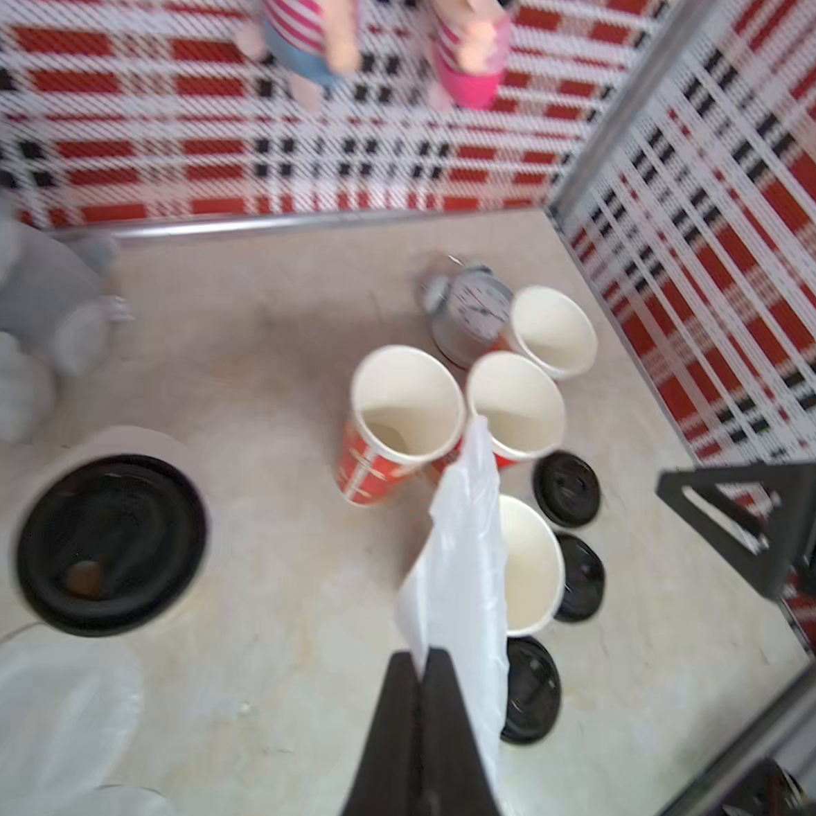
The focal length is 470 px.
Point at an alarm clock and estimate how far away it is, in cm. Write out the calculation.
Pixel: (467, 316)
Endpoints: (430, 333), (496, 277)
Span in the image = √((496 - 430)² + (333 - 277)²) = 87 px
True span ≈ 11.1 cm
Distance = focal length × true span / span in the image = 470 × 11.1 / 87 = 60.0 cm
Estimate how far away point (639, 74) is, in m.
0.67
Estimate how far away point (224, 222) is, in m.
0.58
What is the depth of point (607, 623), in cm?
51.7
